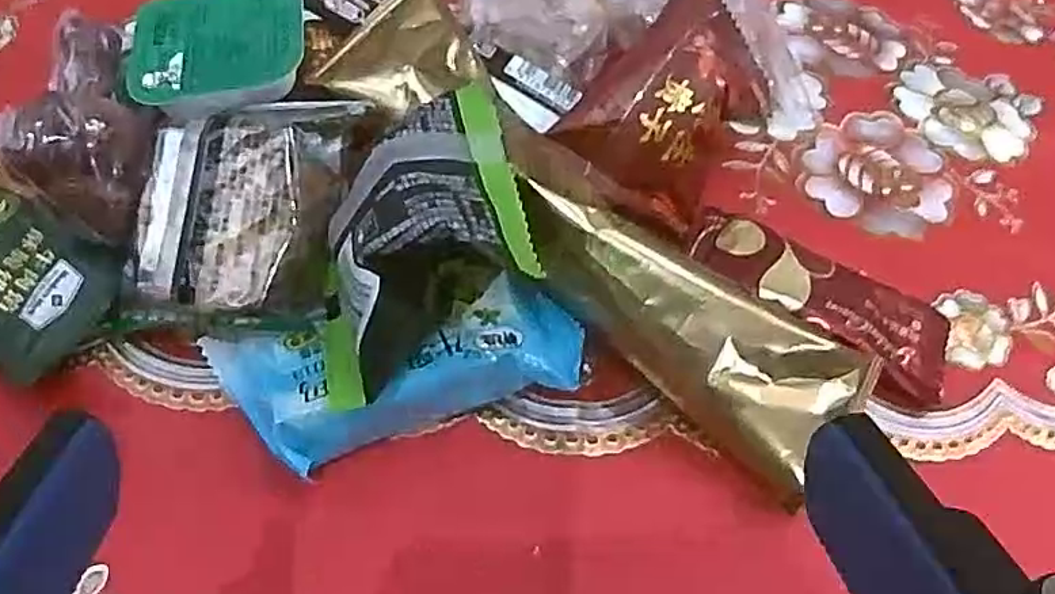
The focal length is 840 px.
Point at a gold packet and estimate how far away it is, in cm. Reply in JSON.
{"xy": [408, 56], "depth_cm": 22.5}
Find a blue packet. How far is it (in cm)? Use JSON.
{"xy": [514, 337], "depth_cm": 19.2}
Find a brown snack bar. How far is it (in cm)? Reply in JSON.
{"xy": [815, 288], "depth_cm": 21.0}
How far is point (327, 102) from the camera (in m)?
0.219
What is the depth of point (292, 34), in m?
0.233
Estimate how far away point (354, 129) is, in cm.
21.0
